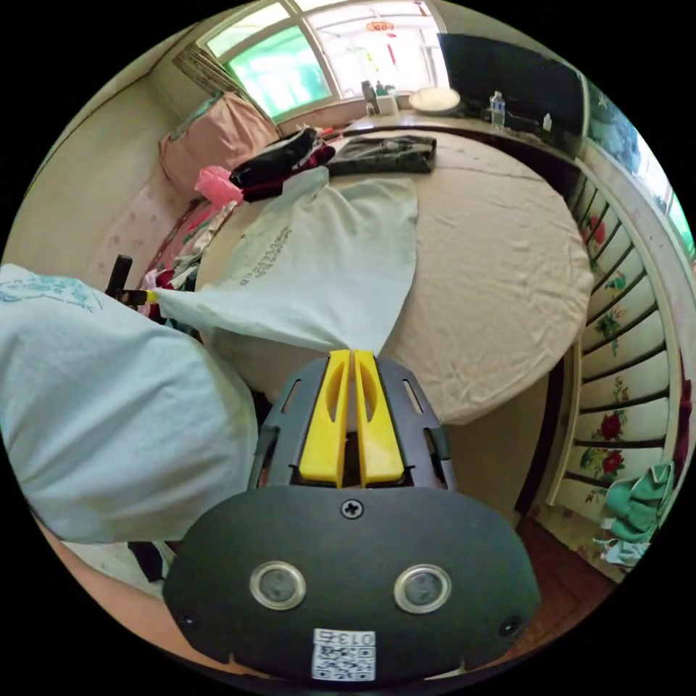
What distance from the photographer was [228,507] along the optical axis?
0.137ft

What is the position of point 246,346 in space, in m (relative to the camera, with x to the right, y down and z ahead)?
(-0.206, -0.012, 0.375)

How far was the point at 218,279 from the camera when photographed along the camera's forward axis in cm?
49.0

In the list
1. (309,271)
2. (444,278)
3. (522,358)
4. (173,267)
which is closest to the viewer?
(522,358)

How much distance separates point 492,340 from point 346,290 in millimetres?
250

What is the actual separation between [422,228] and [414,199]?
0.353 ft

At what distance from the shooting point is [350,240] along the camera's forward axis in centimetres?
38.4

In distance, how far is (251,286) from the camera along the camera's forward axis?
16.14 inches

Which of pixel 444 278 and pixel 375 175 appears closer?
pixel 444 278

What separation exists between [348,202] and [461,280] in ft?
1.127

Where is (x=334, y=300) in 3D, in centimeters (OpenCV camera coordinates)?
(-2.6, -8.8, 33.8)

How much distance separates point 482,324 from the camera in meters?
0.270

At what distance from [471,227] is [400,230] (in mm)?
152

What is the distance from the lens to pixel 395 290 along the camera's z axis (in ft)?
1.060

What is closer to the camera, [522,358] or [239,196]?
[522,358]

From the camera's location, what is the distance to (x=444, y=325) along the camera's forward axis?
0.287m

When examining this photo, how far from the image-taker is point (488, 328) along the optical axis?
0.266m

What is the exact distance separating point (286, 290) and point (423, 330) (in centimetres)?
26.4

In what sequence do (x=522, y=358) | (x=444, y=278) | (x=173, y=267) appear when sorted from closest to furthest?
(x=522, y=358), (x=444, y=278), (x=173, y=267)

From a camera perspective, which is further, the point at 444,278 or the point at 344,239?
the point at 344,239

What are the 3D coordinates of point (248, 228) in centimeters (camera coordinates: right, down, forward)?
(-32.0, -39.0, 52.7)

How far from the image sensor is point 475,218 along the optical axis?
333mm

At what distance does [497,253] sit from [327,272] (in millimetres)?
331
